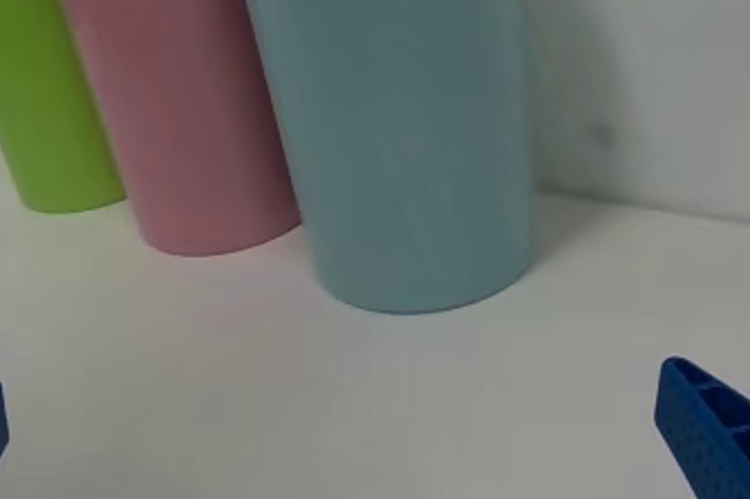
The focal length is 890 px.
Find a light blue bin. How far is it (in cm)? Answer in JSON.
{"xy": [390, 97], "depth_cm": 46.3}
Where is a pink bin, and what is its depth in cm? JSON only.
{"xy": [180, 74], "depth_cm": 56.9}
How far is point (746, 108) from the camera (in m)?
0.522
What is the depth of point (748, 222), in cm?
54.9
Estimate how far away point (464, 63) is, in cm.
46.1
